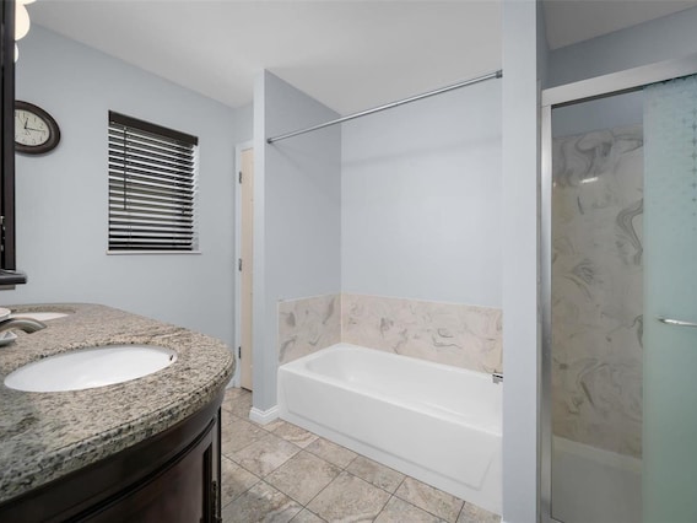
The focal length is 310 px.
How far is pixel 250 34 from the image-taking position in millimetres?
1976

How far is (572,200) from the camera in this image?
6.42 ft

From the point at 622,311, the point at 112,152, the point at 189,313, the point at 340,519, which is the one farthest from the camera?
the point at 189,313

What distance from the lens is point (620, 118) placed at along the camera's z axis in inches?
70.6

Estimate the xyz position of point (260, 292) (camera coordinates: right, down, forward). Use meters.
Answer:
(-0.66, 0.24, 2.40)

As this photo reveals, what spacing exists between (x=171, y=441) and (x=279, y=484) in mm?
1365

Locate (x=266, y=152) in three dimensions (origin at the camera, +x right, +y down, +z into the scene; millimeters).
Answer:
(-601, -806, 2351)

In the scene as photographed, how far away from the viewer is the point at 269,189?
7.80ft

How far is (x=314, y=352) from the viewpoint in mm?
2744

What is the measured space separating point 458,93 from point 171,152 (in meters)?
2.33

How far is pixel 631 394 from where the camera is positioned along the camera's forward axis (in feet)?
5.86

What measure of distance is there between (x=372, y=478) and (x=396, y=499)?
0.19 meters

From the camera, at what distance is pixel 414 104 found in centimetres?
261

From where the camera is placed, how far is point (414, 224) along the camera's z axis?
264cm

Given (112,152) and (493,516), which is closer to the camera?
(493,516)

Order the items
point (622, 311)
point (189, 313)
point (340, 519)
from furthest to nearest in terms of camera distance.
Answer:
point (189, 313), point (622, 311), point (340, 519)

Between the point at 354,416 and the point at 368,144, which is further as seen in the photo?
the point at 368,144

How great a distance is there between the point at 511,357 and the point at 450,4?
1.83 m

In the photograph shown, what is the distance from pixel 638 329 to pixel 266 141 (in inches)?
106

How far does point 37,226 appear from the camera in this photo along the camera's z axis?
6.31 ft

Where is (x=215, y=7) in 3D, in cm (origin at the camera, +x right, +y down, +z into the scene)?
(-73, -140, 176)

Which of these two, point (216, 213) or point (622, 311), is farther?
point (216, 213)

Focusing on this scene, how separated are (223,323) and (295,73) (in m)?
2.19
